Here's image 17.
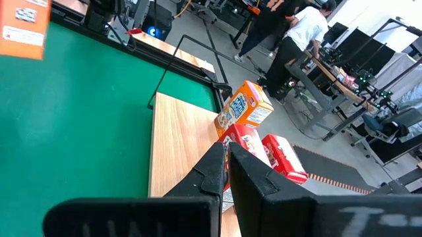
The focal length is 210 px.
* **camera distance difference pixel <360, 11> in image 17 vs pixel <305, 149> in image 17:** 38 inches
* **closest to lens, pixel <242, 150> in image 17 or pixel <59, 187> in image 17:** pixel <242, 150> in image 17
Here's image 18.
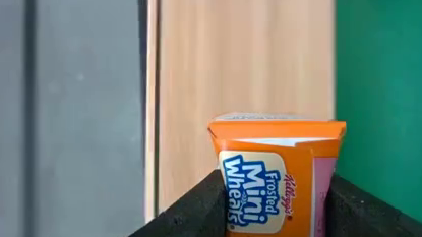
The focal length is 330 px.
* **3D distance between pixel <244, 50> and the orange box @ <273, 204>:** 11 inches
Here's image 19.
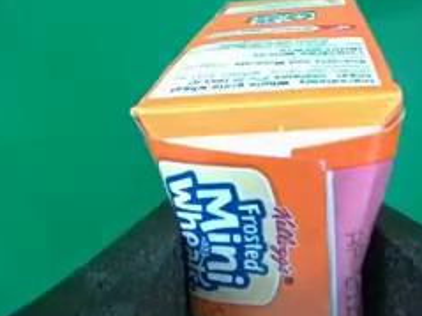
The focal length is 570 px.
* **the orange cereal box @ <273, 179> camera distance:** 3 inches
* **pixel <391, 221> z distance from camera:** 4 inches
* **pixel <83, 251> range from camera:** 12 inches
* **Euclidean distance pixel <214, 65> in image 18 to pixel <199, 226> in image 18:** 12 inches
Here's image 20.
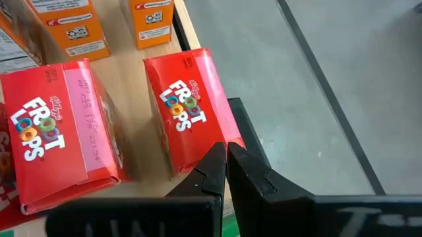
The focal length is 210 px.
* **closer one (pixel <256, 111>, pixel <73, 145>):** pixel <73, 145>
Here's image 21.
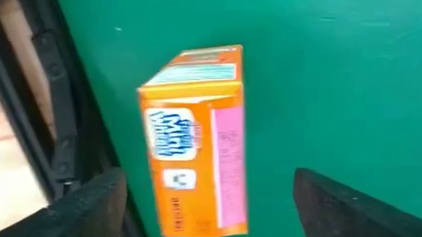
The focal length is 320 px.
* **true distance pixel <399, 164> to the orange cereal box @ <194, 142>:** 8 inches
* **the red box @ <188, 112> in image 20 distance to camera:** 5 inches
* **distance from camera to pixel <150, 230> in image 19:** 4 inches
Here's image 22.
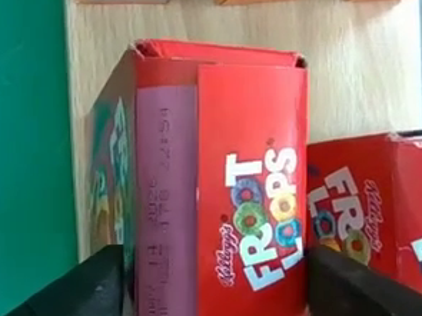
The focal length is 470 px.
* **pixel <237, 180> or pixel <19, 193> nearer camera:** pixel <237, 180>
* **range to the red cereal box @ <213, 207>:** 4 inches
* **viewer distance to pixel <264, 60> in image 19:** 4 inches
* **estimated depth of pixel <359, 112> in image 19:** 3 inches
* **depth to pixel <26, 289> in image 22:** 9 inches
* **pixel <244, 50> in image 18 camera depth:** 14 inches
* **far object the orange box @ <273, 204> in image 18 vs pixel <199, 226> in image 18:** the orange box @ <273, 204> in image 18
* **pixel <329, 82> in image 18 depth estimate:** 13 inches
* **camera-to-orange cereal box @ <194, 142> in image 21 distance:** 5 inches
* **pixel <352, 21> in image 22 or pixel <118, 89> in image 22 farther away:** pixel <352, 21> in image 22
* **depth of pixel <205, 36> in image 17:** 144 inches
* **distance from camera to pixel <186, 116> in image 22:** 4 inches
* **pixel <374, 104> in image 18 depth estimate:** 14 inches
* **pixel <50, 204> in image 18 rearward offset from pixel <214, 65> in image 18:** 46 inches
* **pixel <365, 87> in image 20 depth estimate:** 56 inches
